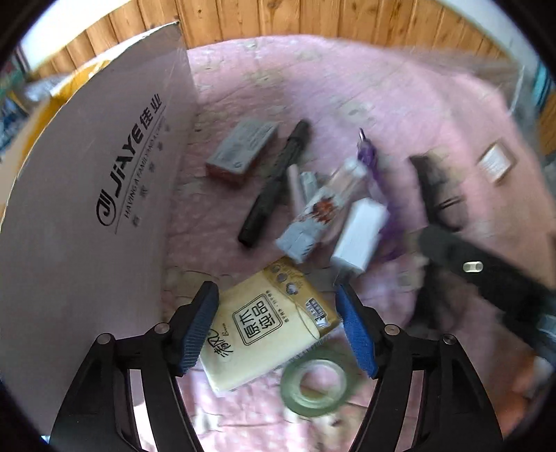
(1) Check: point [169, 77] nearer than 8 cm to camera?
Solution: No.
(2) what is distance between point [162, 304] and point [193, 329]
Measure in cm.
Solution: Close to 7.4 cm.
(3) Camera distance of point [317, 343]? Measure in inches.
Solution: Estimated at 4.5 in.
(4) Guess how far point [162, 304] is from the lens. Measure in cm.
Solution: 13.5 cm.
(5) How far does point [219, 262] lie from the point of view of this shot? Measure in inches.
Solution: About 5.8 in.
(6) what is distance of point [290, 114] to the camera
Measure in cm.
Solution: Depth: 20.8 cm.
